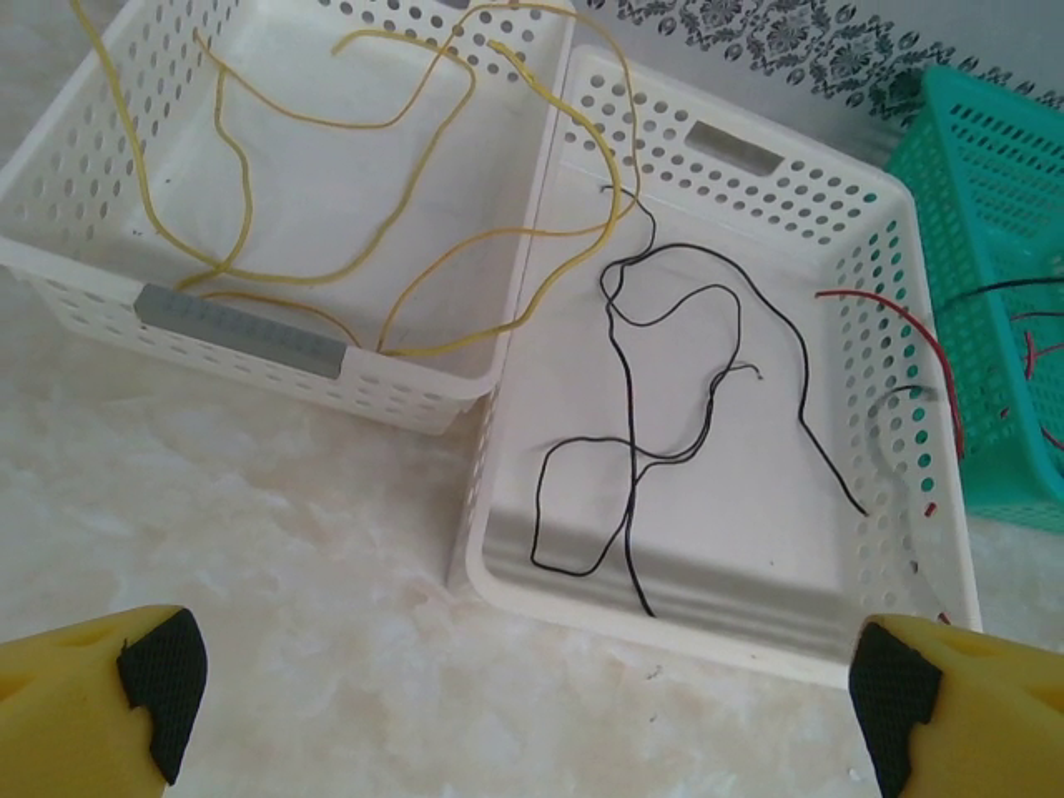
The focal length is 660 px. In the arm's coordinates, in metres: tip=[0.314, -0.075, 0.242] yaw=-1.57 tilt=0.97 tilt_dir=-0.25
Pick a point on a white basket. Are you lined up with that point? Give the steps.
White basket: at (78, 236)
Spot straight below the gripper: (345, 704)
Offset right in the picture ≈ -0.151 m
Offset up in the picture ≈ 0.195 m
Picture right, in the arm's axes = (cos(yaw), sin(yaw)) = (cos(-1.57), sin(-1.57)) = (0.001, -1.000)
Picture up, in the arm's axes = (-sin(yaw), cos(yaw)) = (1.000, 0.001)
Move = offset right × picture right + offset up × picture up = -0.151 × (0.001, -1.000) + 0.195 × (1.000, 0.001) = (0.195, 0.151) m
Target = tip + move = (0.314, -0.075) + (0.195, 0.151) = (0.509, 0.076) m
Distance to move = √(0.195² + 0.151²) = 0.247 m
Lined up (within 0.02 m)? 0.247 ≥ 0.02, so no
